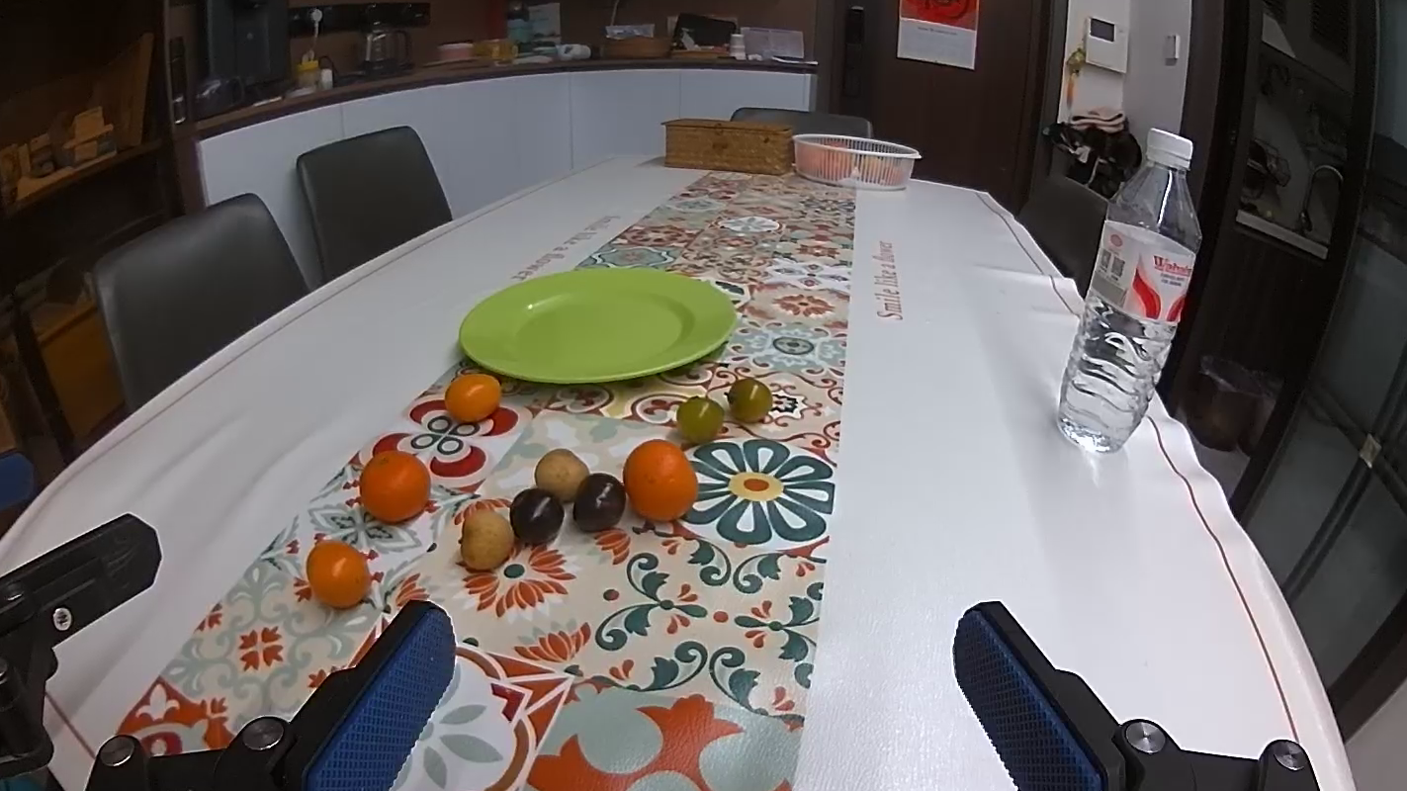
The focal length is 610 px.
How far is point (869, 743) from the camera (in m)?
0.204
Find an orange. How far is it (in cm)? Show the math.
Position in the image: (659, 481)
Edge pixels: (644, 442), (674, 518)
Apparent size = √((674 − 644)² + (518 − 442)²) = 82 px
Actual size ≈ 4.0 cm
Depth = focal length × actual size ÷ apparent size = 610 × 4.0 ÷ 82 = 29.8 cm
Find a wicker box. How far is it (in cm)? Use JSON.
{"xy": [693, 140], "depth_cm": 116.0}
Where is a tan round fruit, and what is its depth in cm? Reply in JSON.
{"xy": [484, 538], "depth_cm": 26.4}
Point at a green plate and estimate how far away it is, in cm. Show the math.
Position in the image: (583, 324)
Edge pixels: (460, 334), (734, 316)
Apparent size = √((734 − 460)² + (334 − 316)²) = 275 px
Actual size ≈ 21.9 cm
Depth = focal length × actual size ÷ apparent size = 610 × 21.9 ÷ 275 = 48.6 cm
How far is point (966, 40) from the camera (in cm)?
198.5
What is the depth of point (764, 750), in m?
0.202
